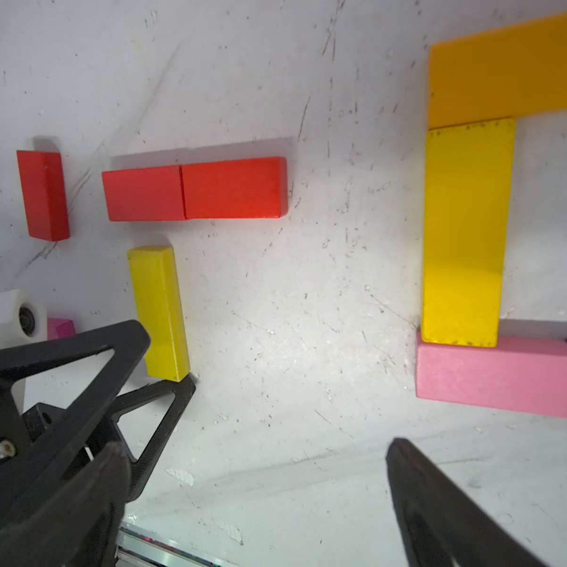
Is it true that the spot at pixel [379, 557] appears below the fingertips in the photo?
Yes.

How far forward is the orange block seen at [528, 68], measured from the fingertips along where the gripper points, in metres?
About 0.072m, forward only.

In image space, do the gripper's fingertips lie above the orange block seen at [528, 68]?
No.

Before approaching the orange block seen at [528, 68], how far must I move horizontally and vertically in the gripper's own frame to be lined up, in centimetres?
In the end effector's frame, pointing the fingers straight at the orange block seen at [528, 68] calls for a shift of 9.8cm to the right and 10.0cm up.

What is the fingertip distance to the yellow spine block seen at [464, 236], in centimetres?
The yellow spine block seen at [464, 236] is 11.9cm away.

